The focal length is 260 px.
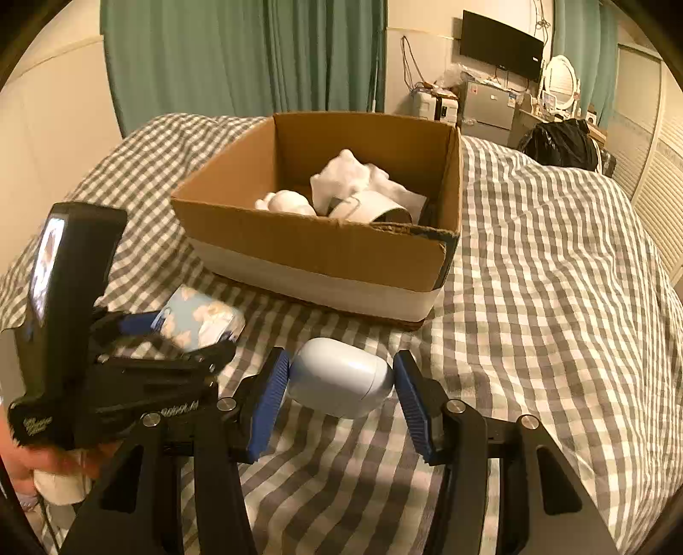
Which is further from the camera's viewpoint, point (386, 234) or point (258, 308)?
point (258, 308)

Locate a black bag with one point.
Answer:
(560, 146)

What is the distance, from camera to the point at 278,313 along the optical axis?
23.1cm

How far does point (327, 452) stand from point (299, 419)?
34 mm

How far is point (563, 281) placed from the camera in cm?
18.3

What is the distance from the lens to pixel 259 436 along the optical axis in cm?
6.7

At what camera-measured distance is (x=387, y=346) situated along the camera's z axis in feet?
0.65

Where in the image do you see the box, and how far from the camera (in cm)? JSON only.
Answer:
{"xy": [324, 252], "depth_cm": 15.9}

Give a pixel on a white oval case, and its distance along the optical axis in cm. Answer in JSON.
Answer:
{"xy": [339, 378], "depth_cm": 10.6}

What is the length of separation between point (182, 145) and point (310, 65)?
6.777 ft

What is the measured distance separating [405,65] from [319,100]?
2.634 feet

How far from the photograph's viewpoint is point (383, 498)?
96 mm

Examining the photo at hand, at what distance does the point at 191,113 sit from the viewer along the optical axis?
898 mm

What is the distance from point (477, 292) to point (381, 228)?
0.430 feet

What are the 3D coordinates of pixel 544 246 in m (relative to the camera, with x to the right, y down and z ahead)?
(0.229, -0.045, 0.229)

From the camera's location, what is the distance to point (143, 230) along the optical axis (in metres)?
0.26

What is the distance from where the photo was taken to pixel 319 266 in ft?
0.56

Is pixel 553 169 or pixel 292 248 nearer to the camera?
pixel 292 248

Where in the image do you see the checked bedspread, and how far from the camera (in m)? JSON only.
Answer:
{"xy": [534, 299], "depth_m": 0.186}

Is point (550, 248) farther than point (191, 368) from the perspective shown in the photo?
Yes

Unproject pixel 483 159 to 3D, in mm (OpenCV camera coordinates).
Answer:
(210, -187, 313)
